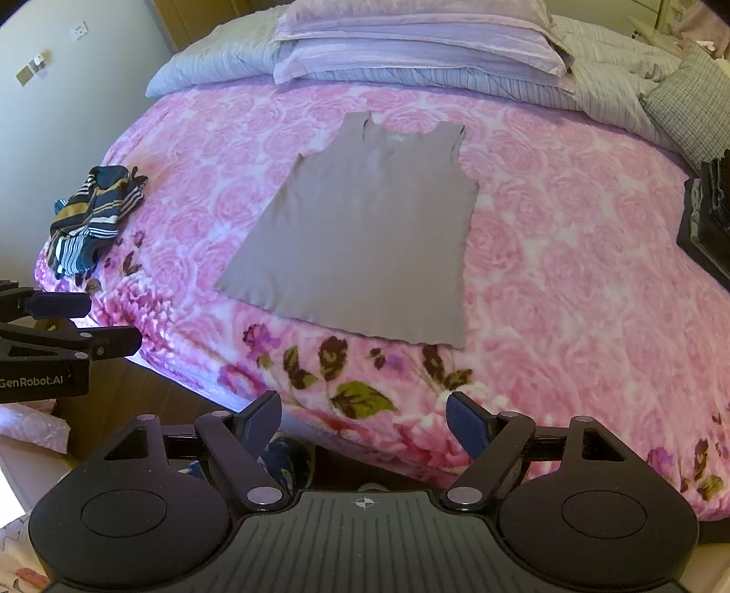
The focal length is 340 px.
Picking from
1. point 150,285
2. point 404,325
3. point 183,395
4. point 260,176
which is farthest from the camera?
point 183,395

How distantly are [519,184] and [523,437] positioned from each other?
594mm

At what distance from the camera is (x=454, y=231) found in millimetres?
520

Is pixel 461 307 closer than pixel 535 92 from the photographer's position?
Yes

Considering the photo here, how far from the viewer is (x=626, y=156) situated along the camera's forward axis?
1.799ft

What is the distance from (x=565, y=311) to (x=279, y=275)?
17.18 inches

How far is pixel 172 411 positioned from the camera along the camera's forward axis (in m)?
1.004

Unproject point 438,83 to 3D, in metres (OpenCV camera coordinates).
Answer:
(0.182, -0.565, 0.676)

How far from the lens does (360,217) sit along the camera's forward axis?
55.4 centimetres

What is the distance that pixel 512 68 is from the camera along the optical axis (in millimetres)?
569

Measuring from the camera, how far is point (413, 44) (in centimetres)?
61.0

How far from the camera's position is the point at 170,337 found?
19.57 inches

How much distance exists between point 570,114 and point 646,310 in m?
0.529

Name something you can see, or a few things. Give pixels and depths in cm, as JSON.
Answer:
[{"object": "pink floral bedspread", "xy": [570, 273], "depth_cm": 46.1}, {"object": "crumpled striped navy garment", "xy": [91, 214], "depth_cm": 60.9}]

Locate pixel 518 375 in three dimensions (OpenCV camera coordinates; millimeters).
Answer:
(201, 77, 408)

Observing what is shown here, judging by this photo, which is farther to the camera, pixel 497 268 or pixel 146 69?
pixel 146 69

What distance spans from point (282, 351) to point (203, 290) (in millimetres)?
191

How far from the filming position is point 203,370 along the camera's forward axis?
47.5cm
